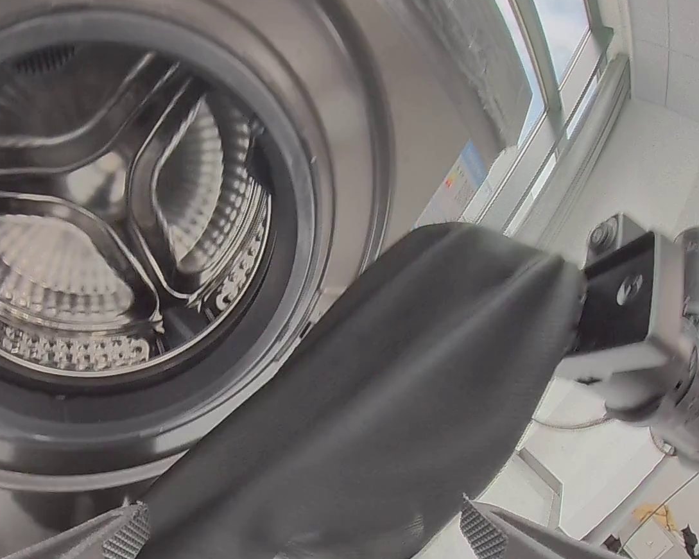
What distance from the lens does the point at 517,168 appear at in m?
1.911

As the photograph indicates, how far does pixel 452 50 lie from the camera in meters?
0.253

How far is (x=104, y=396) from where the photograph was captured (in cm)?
25.1

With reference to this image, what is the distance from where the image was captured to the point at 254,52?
181mm

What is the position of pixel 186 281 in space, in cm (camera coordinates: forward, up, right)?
(53.2, 0.3, -27.8)

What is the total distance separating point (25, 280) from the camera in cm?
33.1

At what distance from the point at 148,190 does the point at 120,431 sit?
0.328 metres

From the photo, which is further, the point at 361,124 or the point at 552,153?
the point at 552,153

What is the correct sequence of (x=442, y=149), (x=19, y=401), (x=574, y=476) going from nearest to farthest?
(x=19, y=401) < (x=442, y=149) < (x=574, y=476)

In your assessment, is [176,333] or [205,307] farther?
[205,307]

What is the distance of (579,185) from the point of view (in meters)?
1.975

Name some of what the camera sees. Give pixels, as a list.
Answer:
- garment (363, 426)

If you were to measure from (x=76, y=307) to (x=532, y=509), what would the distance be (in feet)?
7.009

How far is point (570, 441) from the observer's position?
1.882 meters

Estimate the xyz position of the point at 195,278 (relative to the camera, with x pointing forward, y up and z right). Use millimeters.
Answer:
(545, 7, -267)

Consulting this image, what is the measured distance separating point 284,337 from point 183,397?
112mm

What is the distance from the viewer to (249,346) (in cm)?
29.3

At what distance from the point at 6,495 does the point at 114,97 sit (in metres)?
0.469
